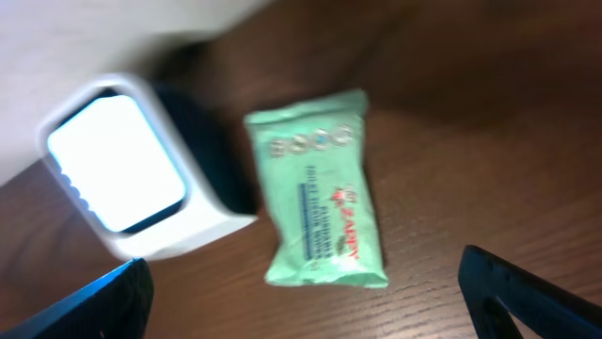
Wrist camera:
I want to add a text label beside the white scanner on its side away from the gripper. Should it go to the right or left of the white scanner?

left

Suppose the green packet @ (320, 201) gets towed away from the white scanner. Which side of the green packet @ (320, 201) is at the back, left or right?

left

